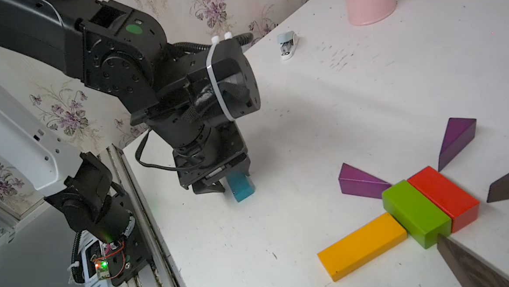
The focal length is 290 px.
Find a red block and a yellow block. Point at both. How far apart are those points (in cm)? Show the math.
Red block: pixel (436, 187), depth ≈ 31.1 cm
Yellow block: pixel (381, 233), depth ≈ 32.1 cm
Offset across the image ≈ 7.1 cm
Depth offset = 32.1 − 31.1 = 1.0 cm
Distance = √(offset across the image² + depth offset²) = √(7.1² + 1.0²) = 7.2 cm
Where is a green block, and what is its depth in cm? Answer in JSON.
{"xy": [416, 213], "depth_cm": 30.4}
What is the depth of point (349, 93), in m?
0.501
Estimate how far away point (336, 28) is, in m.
0.652
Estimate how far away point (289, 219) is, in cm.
39.5
